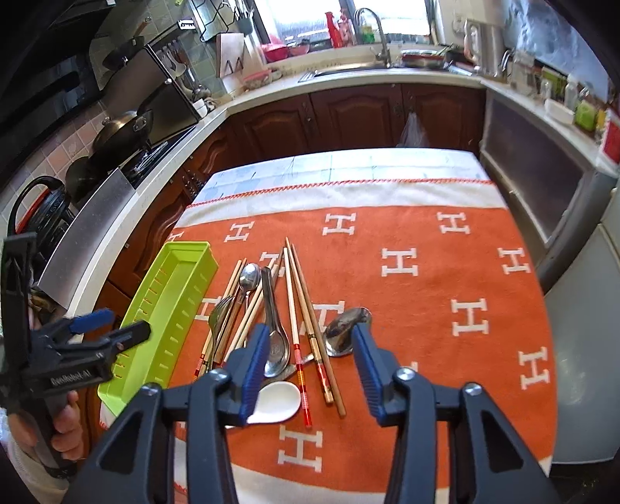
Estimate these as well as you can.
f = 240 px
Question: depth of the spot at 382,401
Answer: Roughly 0.069 m

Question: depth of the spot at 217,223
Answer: Roughly 0.430 m

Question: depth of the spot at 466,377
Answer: Roughly 0.185 m

